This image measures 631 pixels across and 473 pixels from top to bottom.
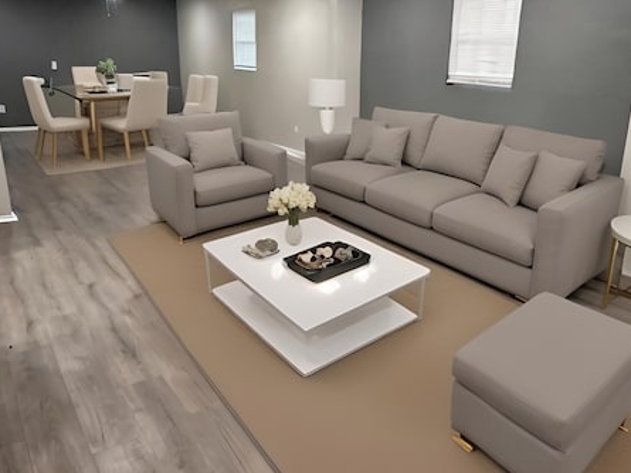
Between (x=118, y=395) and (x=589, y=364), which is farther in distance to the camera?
(x=118, y=395)

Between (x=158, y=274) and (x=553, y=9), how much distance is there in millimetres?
3699

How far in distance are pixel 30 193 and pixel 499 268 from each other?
178 inches

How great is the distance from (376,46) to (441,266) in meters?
3.27

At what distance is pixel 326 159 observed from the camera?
4.49 meters

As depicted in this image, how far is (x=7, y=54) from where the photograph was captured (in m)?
7.92

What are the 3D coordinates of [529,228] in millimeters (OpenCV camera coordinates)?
(1249, -48, 3031)

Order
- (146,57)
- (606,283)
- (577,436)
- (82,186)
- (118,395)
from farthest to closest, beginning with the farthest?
(146,57), (82,186), (606,283), (118,395), (577,436)

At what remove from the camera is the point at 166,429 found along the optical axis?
205cm

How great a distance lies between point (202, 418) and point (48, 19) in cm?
856

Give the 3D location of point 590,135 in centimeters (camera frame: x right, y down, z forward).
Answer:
(215, -80, 407)

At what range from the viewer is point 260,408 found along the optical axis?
2.18 meters

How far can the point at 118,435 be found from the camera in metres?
2.01

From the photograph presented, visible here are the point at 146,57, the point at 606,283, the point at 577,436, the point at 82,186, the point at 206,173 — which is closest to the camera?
the point at 577,436

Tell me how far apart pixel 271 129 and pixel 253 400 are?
18.2 feet

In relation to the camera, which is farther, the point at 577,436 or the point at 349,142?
the point at 349,142

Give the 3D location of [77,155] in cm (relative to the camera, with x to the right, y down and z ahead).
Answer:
(-326, -112, 656)

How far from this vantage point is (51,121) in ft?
19.3

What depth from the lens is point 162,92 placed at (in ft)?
20.4

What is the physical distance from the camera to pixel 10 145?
7.06 m

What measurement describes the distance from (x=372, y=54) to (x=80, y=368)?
4.75 m

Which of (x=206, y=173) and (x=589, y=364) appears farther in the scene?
(x=206, y=173)

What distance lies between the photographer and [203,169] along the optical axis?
13.4ft
